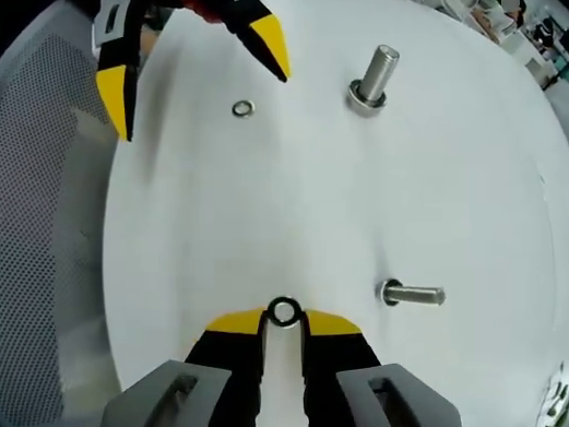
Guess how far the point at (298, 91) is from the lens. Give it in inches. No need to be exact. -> The camera is 7 inches from the point at (298, 91).
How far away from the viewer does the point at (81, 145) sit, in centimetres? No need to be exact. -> The camera is 16 centimetres from the point at (81, 145).
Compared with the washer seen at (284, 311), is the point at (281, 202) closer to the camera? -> no
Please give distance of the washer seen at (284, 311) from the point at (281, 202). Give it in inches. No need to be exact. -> Around 3 inches, point to point.
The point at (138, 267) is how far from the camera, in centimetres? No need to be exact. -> About 14 centimetres.
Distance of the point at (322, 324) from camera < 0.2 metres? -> yes
